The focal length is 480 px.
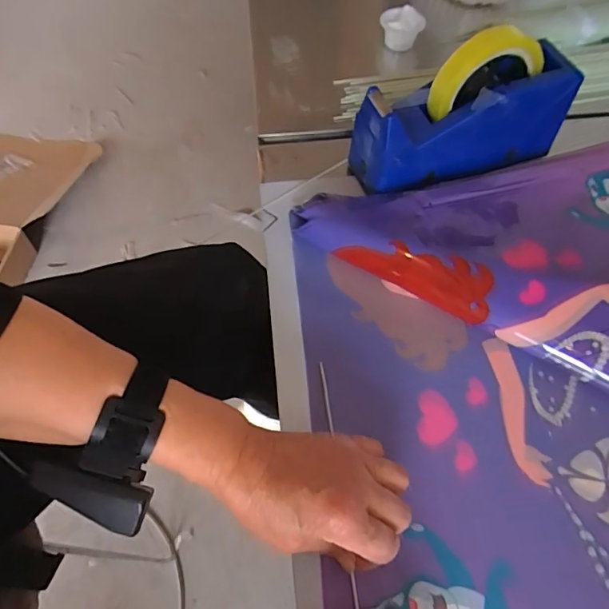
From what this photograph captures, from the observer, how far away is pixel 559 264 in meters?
0.395

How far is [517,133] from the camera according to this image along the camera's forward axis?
17.57 inches

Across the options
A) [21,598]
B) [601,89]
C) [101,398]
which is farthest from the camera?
[601,89]

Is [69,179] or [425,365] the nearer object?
[425,365]

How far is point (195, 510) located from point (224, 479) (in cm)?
58.9

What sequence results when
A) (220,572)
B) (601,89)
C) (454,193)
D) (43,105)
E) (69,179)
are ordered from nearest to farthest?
1. (454,193)
2. (601,89)
3. (220,572)
4. (69,179)
5. (43,105)

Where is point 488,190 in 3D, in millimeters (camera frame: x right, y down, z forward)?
(175, -108, 454)

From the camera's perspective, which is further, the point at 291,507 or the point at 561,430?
the point at 561,430

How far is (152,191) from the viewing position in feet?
3.580

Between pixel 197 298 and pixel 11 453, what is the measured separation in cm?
17.8

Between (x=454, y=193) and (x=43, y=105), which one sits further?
(x=43, y=105)

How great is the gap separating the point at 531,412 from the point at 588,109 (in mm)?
378

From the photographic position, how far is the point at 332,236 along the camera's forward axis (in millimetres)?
432

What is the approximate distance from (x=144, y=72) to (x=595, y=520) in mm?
1670

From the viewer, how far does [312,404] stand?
39.6 centimetres

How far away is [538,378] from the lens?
388 millimetres

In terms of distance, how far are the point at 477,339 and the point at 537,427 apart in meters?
0.081

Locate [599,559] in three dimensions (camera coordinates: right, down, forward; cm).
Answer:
(20.0, 17.3, 32.4)

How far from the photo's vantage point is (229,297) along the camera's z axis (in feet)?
1.360

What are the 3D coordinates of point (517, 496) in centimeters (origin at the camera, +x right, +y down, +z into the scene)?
(15.4, 13.9, 34.6)

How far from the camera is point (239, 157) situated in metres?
1.137

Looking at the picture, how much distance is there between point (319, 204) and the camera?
1.477ft

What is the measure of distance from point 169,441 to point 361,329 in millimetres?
186
